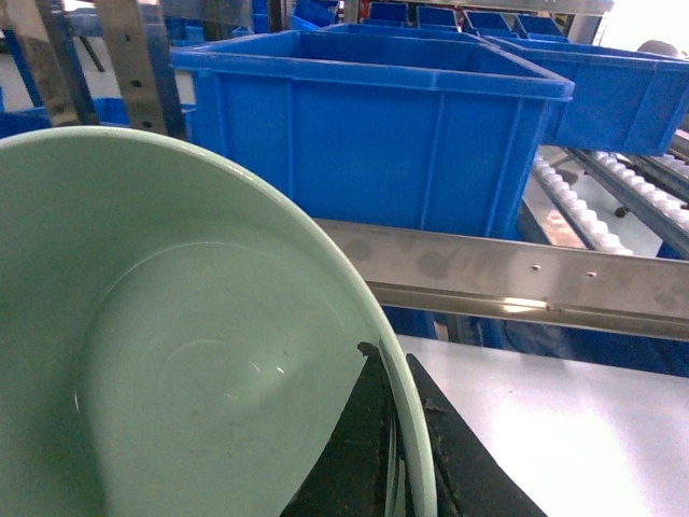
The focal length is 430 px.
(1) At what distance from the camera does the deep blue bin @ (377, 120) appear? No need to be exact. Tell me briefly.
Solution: Roughly 40 cm.
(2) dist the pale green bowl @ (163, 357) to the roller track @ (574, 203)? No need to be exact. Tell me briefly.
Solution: Just about 61 cm.
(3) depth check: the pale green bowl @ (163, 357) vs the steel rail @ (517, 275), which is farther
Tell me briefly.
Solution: The steel rail.
